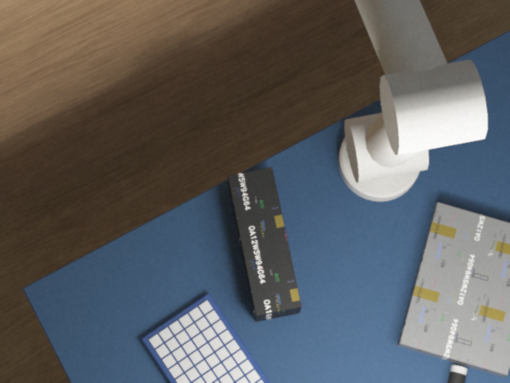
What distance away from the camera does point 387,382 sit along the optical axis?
6.660ft

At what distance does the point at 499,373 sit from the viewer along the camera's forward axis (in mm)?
2005

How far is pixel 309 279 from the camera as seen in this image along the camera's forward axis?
206.7 cm

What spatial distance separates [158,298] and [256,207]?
0.718 ft

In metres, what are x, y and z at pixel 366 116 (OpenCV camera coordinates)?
(0.174, -0.116, 1.992)

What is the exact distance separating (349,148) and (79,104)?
0.711 meters

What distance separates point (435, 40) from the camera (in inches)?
63.76

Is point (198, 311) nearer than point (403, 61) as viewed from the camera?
No

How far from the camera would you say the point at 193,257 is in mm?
2074

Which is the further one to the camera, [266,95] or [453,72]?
[266,95]

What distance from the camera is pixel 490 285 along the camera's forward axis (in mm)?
2036

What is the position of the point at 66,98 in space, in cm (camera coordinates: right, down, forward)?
(-36.1, -17.8, 246.1)

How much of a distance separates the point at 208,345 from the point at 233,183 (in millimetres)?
258

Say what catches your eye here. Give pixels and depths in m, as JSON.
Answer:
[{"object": "box", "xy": [462, 292], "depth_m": 2.033}]

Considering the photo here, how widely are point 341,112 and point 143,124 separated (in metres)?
0.476

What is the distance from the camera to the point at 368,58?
9.959 ft

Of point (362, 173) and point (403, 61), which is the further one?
point (362, 173)

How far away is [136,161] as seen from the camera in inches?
116.98
